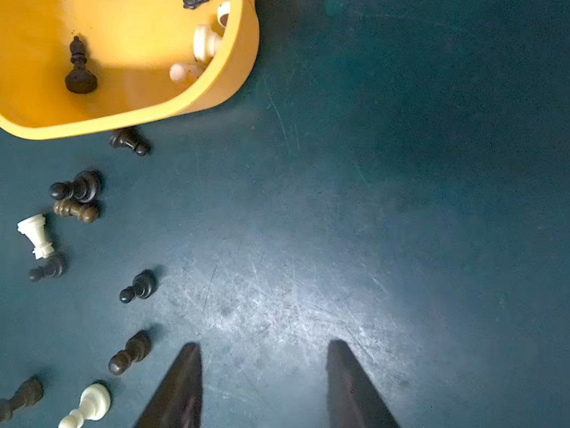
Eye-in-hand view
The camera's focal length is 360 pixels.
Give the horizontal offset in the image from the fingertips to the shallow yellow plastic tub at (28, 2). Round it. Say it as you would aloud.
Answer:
fifteen centimetres left
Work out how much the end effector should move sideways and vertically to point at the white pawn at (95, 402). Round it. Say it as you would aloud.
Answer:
eleven centimetres left, seventeen centimetres down
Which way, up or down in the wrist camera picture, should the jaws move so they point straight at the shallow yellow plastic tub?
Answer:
up
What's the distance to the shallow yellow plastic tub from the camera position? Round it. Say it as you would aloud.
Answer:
twenty-three centimetres
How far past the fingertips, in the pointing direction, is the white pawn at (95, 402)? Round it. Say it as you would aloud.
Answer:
nine centimetres
